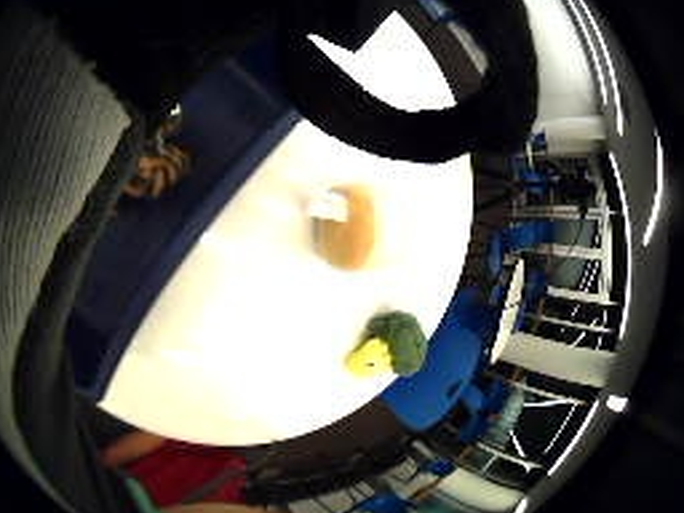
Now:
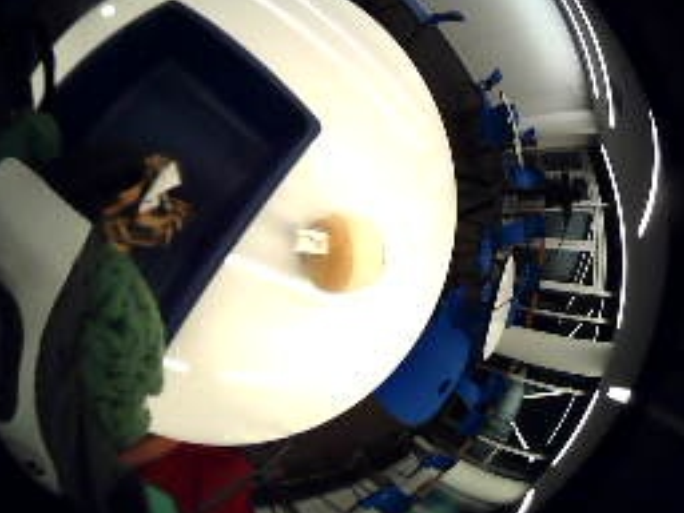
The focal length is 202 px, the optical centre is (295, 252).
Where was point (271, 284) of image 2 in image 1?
[274, 253]
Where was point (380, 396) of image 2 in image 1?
[388, 398]
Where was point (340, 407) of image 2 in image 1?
[345, 409]
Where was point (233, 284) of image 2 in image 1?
[231, 250]
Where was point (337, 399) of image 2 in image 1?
[341, 398]
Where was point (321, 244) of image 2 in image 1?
[339, 209]
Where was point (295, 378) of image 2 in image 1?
[297, 368]
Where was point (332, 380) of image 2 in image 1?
[339, 374]
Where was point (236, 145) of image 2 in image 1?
[243, 100]
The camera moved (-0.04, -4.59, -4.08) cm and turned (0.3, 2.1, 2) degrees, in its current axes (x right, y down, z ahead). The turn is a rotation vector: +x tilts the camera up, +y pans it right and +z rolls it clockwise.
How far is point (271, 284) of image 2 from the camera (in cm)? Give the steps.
Match in image 1: (274, 253)
Lens distortion: small
Corrected for the turn = (274, 253) rotated by (-0.3, -2.1, -2) degrees = (267, 255)
Disparity in y = 255 − 284 = -29 px
Pixels from centre = 255 − 252 = 3 px
Depth = (focal length × move down − pixels from centre × move ahead) / disparity = (202 × (-4.59) − 3 × (-4.08)) / (-29) = (-927.18 − (-12.24)) / (-29) = -914.94 / (-29) = 31.5 cm
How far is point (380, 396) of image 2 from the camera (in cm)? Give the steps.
Match in image 1: (388, 398)
Lens distortion: too large to triangulate
Depth by eye ≈ 69.3 cm
